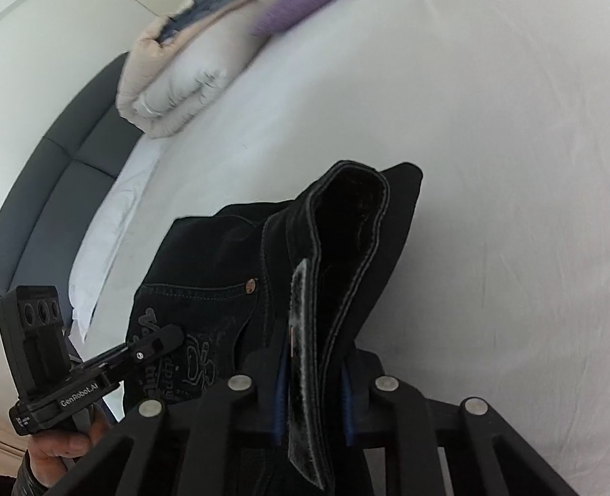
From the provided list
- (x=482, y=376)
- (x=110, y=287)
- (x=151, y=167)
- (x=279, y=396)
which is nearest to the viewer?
(x=279, y=396)

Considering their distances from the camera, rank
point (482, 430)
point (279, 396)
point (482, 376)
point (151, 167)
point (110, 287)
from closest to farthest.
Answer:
point (482, 430) < point (279, 396) < point (482, 376) < point (110, 287) < point (151, 167)

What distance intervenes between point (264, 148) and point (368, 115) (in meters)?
0.174

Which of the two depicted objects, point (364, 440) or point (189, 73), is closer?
point (364, 440)

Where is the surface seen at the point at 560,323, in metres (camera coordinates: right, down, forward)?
(0.117, 0.035, 0.098)

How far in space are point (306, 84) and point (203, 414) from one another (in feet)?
1.464

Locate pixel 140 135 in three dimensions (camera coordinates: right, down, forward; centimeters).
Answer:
(-90.4, -61.4, 139.4)

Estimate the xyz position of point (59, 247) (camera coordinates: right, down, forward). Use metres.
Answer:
(-1.138, -0.001, 1.056)

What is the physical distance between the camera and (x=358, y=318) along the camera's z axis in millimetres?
102

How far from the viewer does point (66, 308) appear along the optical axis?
1.016 m

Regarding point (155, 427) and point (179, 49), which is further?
point (179, 49)

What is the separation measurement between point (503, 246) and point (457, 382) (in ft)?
0.245

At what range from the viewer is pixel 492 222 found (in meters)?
0.145

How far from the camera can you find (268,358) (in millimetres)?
93

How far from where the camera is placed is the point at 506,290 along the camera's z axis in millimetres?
125

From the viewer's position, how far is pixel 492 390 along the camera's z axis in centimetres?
10.9

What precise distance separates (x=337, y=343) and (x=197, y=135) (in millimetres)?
819

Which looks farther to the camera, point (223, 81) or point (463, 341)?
point (223, 81)

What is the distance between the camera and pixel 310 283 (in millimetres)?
99

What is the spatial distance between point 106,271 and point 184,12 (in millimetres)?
981

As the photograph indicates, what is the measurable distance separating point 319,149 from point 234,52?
794 mm

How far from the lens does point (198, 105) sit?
37.41 inches

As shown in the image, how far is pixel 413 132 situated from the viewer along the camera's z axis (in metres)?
0.215
